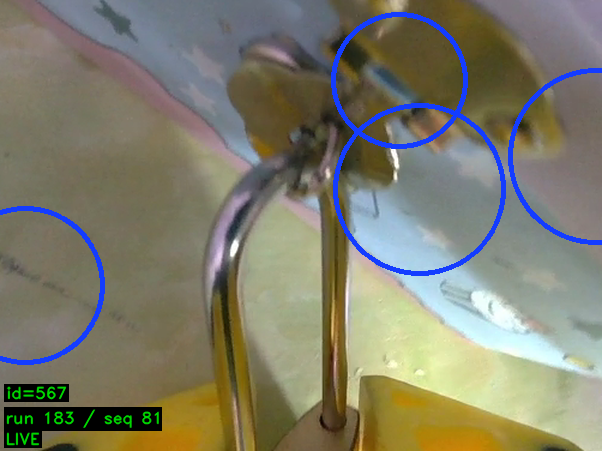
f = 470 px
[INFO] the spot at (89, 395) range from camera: 83 mm
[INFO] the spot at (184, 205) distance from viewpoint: 91 mm
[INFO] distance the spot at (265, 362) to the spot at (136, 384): 26 mm
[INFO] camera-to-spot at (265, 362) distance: 98 mm
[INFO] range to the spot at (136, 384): 87 mm
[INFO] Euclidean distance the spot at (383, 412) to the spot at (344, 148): 41 mm
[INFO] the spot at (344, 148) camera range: 66 mm
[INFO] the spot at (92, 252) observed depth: 84 mm
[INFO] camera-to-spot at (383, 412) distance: 73 mm
